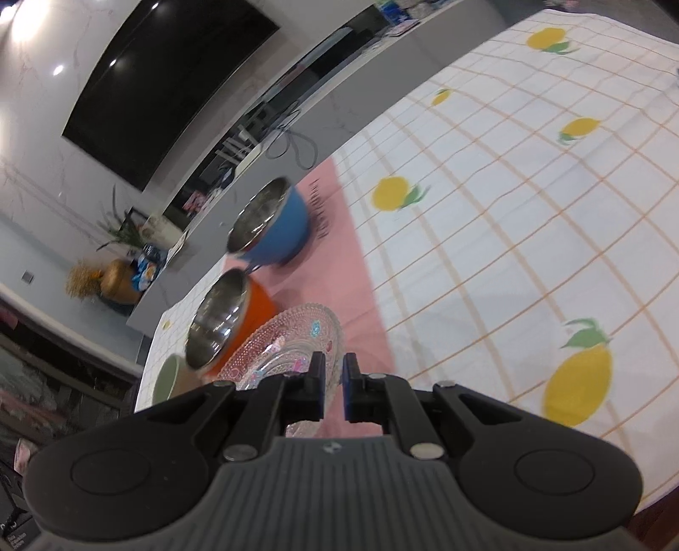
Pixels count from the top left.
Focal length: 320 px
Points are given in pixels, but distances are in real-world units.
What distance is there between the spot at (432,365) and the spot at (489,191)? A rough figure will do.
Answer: Estimated: 15 cm.
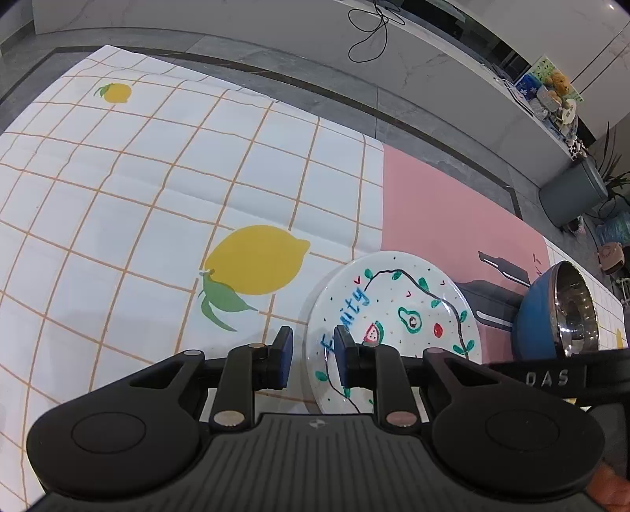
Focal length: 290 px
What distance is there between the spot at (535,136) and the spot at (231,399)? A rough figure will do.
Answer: Estimated: 157 cm.
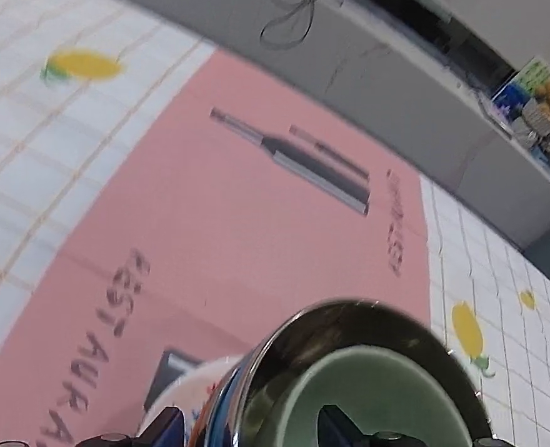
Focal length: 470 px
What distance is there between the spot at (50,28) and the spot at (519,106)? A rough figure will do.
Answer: Estimated: 162 cm.
